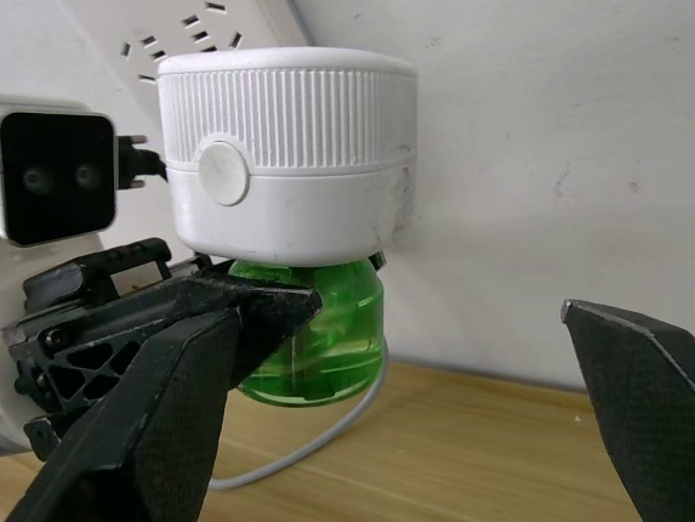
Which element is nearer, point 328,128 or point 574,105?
point 328,128

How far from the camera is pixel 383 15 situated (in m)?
0.195

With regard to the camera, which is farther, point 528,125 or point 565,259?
point 565,259

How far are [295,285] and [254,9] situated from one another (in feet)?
0.446

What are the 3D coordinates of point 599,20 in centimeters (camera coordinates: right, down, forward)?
(8.9, -8.5, 16.4)

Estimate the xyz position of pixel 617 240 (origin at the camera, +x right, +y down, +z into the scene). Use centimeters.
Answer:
(13.2, -1.0, 22.5)

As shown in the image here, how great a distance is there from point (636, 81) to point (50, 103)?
8.00 inches

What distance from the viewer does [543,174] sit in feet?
0.711

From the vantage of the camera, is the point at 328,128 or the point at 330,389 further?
the point at 330,389

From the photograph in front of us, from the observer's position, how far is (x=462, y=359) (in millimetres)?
358

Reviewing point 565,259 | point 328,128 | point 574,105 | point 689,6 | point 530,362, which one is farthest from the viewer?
point 530,362

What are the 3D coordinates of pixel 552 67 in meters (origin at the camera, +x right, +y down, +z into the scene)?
(0.080, -0.075, 0.183)

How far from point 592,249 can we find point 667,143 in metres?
0.066

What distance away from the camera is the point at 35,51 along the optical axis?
30.1 cm

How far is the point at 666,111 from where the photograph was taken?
175 millimetres

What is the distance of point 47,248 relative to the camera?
0.517ft

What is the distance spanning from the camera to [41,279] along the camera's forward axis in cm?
14.5

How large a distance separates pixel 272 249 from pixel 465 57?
13.9cm

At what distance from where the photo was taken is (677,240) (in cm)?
21.1

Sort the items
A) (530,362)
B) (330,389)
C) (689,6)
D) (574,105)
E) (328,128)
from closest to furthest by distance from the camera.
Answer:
1. (328,128)
2. (330,389)
3. (689,6)
4. (574,105)
5. (530,362)

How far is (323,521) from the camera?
1.034ft

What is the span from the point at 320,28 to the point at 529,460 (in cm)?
27.9

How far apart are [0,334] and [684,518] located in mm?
174
